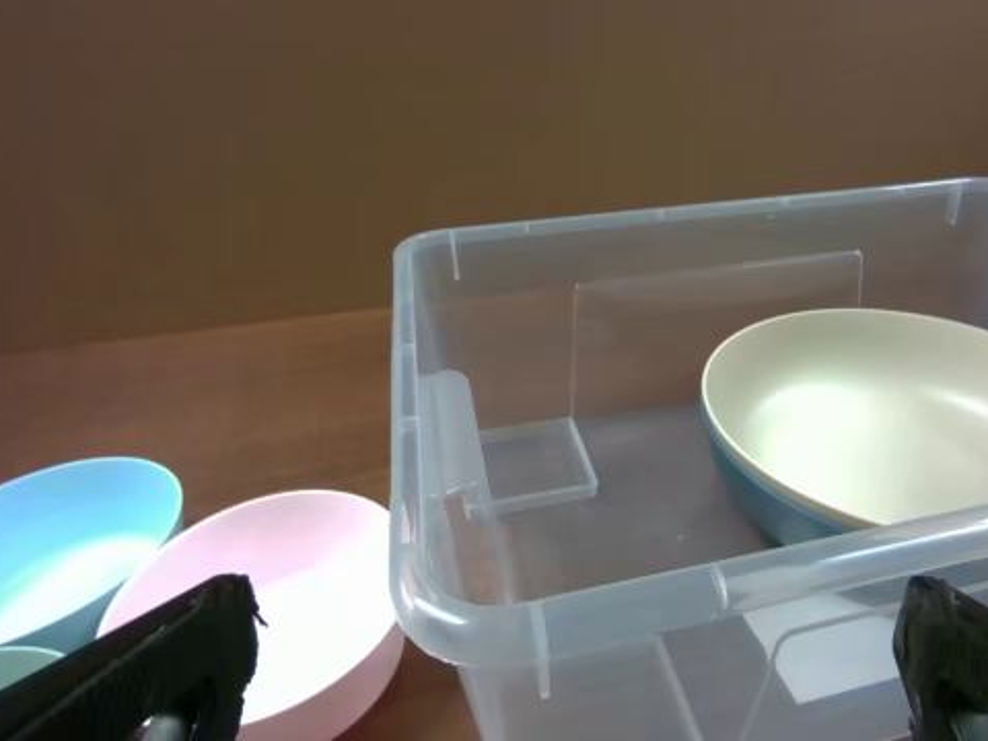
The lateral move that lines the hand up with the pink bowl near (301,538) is one hundred thirty-one millimetres to the left.
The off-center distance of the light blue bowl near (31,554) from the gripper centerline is two hundred seventy-six millimetres to the left.
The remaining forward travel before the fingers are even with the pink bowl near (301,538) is one hundred seventy-five millimetres.
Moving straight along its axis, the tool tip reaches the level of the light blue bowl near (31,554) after one hundred eighty-six millimetres.
